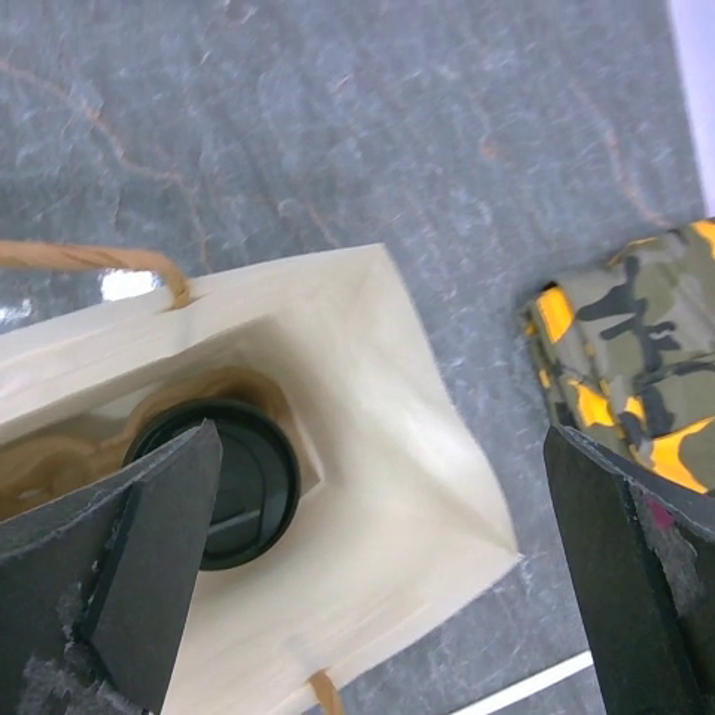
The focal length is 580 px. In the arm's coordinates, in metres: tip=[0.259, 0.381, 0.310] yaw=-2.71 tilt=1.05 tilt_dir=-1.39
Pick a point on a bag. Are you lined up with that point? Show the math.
Bag: at (399, 535)
Spot straight below the gripper: (260, 439)
Error right in the picture ≈ 0.040 m
Error up in the picture ≈ -0.037 m
Picture right, in the arm's axes = (cos(yaw), sin(yaw)) = (cos(-2.71), sin(-2.71)) = (-0.908, -0.418)
Picture up, in the arm's axes = (-sin(yaw), cos(yaw)) = (0.418, -0.908)
Move = error right × picture right + error up × picture up = 0.040 × (-0.908, -0.418) + (-0.037) × (0.418, -0.908) = (-0.052, 0.017) m
New position = tip + move = (0.259, 0.381) + (-0.052, 0.017) = (0.207, 0.398) m
Distance to move = √((-0.052)² + 0.017²) = 0.055 m
Lined up (within 0.02 m)? 0.055 ≥ 0.02, so no
